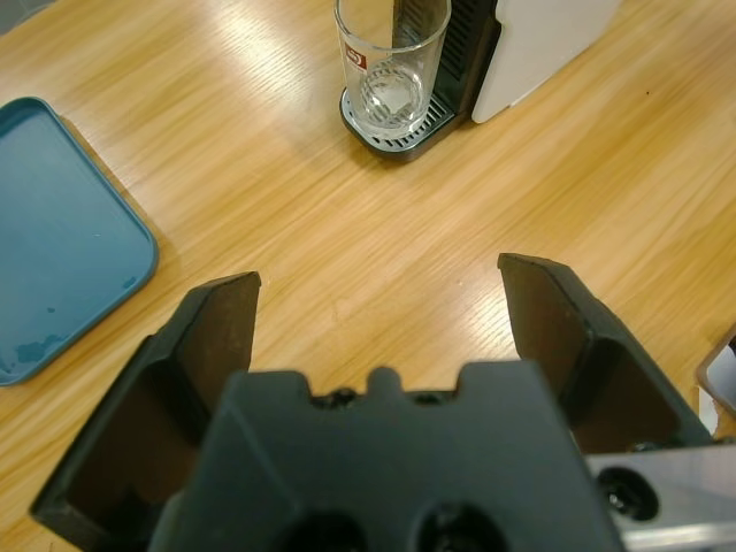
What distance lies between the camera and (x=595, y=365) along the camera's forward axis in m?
0.077

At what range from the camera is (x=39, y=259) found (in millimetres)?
282

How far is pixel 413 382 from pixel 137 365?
0.214m

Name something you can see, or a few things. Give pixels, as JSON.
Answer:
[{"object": "clear glass", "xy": [391, 66]}]

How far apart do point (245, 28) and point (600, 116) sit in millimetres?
357

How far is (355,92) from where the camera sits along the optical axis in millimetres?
249

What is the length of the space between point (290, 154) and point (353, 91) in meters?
0.087

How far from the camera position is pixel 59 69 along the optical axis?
12.79 inches

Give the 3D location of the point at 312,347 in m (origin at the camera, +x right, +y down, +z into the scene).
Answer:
(-0.050, 0.039, 0.269)

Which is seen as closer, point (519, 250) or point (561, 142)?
point (519, 250)

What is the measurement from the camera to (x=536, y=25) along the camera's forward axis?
23.3cm

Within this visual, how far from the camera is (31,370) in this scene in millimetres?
254

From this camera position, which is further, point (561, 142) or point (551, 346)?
point (561, 142)

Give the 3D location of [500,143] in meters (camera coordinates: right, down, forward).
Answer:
(0.114, -0.142, 0.312)

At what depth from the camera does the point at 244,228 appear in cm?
29.1

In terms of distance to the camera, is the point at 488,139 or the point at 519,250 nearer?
the point at 519,250

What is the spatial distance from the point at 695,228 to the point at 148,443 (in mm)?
408

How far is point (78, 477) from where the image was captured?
0.054m
